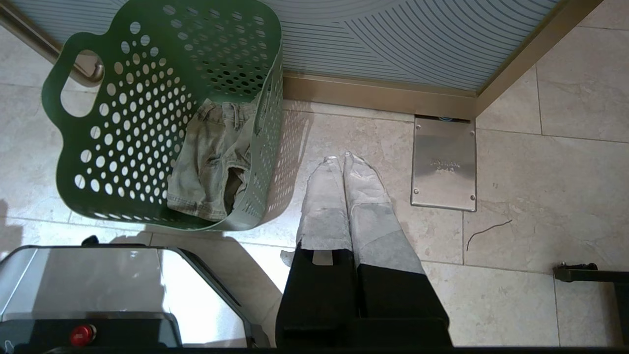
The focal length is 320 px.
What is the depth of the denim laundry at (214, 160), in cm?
71.3
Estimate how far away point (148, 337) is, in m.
0.45
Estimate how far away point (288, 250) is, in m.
0.73
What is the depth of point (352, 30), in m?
0.55
